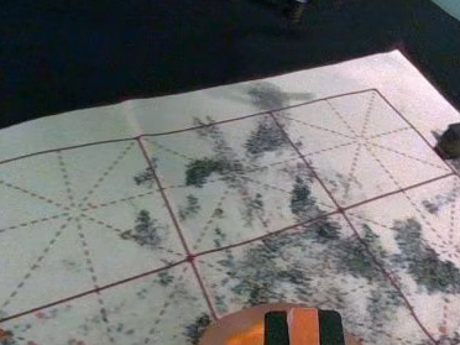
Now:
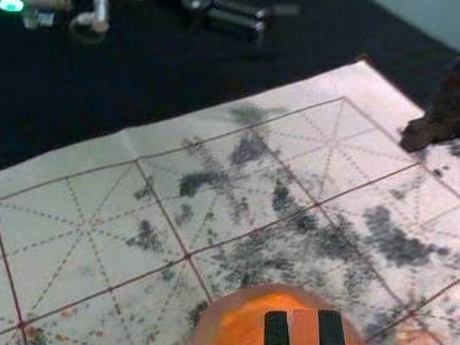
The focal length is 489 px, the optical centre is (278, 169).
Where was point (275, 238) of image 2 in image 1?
[291, 245]
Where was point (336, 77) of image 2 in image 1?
[368, 65]
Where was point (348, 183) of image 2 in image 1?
[376, 188]
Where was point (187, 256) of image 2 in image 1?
[189, 258]
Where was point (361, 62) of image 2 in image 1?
[396, 51]
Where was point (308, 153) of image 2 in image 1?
[333, 149]
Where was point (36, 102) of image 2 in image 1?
[31, 58]
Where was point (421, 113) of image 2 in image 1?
[459, 115]
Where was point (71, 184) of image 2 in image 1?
[62, 159]
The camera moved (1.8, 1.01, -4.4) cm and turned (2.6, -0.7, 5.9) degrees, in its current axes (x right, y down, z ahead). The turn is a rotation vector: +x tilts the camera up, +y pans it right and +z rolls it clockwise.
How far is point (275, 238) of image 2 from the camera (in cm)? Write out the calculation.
In image 1: (291, 245)
Lens distortion: small
Corrected for the turn = (291, 245) rotated by (-2.6, 0.7, -5.9) degrees = (306, 266)
Disparity in x = 306 - 275 = 31 px
Pixels from centre = 306 - 278 = 28 px
Depth = (focal length · move right - pixels from centre · move ahead) / disparity = (489 · 1.8 - 28 · (-4.4)) / 31 = (880.2 - (-123.2)) / 31 = 1003.4 / 31 = 32.4 cm
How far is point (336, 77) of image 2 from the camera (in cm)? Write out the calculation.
In image 1: (368, 65)
Lens distortion: small
Corrected for the turn = (368, 65) rotated by (-2.6, 0.7, -5.9) degrees = (363, 79)
Disparity in x = 363 - 336 = 27 px
Pixels from centre = 363 - 278 = 85 px
Depth = (focal length · move right - pixels from centre · move ahead) / disparity = (489 · 1.8 - 85 · (-4.4)) / 27 = (880.2 - (-374)) / 27 = 1254.2 / 27 = 46.5 cm
